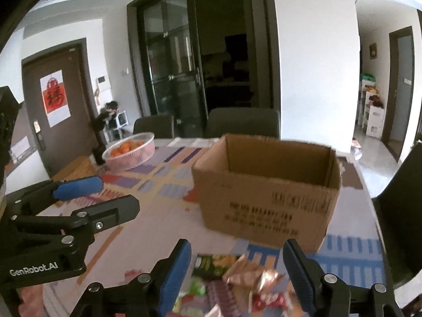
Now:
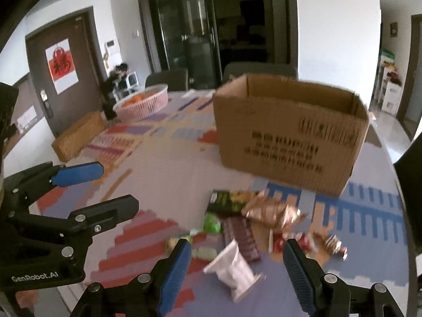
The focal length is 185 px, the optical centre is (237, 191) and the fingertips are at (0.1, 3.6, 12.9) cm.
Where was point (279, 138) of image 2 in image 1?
[255, 208]
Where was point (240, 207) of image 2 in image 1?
[222, 272]
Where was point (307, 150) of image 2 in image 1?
[282, 218]
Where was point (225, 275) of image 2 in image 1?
out of view
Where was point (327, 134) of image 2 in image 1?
[300, 205]
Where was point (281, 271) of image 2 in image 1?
out of view
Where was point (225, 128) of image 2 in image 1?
[205, 196]
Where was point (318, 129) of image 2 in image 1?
[291, 201]
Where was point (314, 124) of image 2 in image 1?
[286, 197]
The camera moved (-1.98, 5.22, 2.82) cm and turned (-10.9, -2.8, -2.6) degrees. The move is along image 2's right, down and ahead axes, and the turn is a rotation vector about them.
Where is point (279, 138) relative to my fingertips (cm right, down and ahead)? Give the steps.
In image 1: (255, 208)
Lens distortion: too large to triangulate
Estimated depth ≈ 26.0 cm
Right of the camera ≈ 6.2 cm
Down from the camera ≈ -8.0 cm
Offset = (right, down, depth) − fingertips = (6.2, -8.0, 26.0) − (0.1, 3.6, 12.9) = (6.1, -11.6, 13.1) cm
Between the fingers? no
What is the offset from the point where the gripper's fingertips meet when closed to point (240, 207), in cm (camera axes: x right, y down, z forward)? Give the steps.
In image 1: (222, 272)
Lens distortion: too large to triangulate
Estimated depth ≈ 28.0 cm
Right of the camera = (x − centre x) × depth ÷ focal length = (240 − 237) × 28.0 ÷ 185 = 0.5 cm
Down from the camera = (y − centre y) × depth ÷ focal length = (207 − 191) × 28.0 ÷ 185 = 2.4 cm
Offset = (right, down, depth) − fingertips = (0.5, 2.4, 28.0) − (0.1, 3.6, 12.9) = (0.4, -1.2, 15.1) cm
Between the fingers? no
